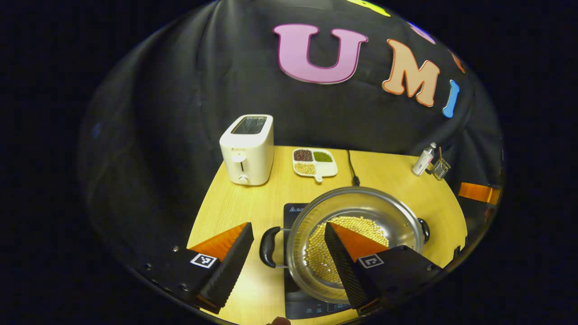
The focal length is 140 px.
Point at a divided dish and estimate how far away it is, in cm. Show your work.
Pixel: (314, 162)
Opposite edges: (292, 165), (337, 165)
Span in pixels = 337 - 292 = 45 px
Actual span: about 15.8 cm
Distance from the camera = focal length * actual span / span in pixels = 140 * 15.8 / 45 = 49.2 cm
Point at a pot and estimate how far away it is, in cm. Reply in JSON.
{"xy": [356, 216], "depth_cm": 25.4}
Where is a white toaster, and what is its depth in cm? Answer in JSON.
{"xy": [247, 150], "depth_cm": 33.1}
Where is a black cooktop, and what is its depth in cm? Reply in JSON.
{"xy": [293, 210], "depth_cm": 30.8}
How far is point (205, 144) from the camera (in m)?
0.591
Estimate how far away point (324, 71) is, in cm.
38.8
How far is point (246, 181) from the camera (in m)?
0.383
